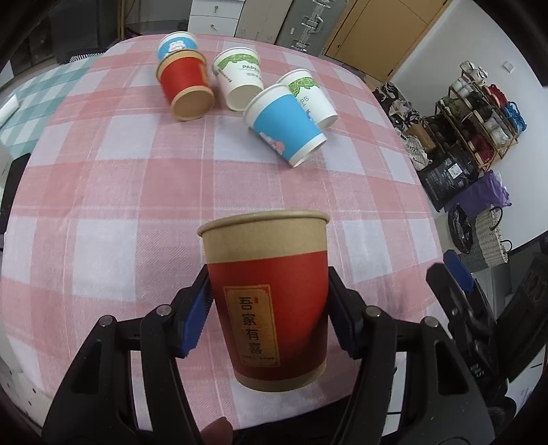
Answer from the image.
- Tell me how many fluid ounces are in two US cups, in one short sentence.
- Two US cups hold 16 US fluid ounces.
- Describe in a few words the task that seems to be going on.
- Picking up paper cups
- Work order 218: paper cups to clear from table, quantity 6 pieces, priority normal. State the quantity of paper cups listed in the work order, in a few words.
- 6 pieces
- Can you tell how far the pink checked tablecloth @ (120, 205) is from the camera?
- approx. 17.2cm
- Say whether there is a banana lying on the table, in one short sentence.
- No, there is no banana on the table.
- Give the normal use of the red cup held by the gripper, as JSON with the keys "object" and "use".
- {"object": "red cup", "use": "holding drinks"}
